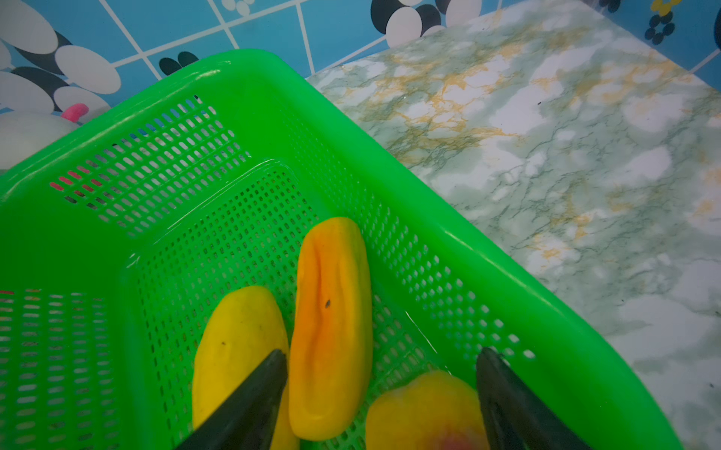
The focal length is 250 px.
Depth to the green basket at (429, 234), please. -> 116 millimeters
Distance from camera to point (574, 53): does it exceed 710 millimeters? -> no
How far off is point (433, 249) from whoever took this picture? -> 119 millimeters
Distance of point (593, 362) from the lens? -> 82 millimeters
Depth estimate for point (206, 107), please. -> 230 millimeters
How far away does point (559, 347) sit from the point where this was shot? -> 88 millimeters
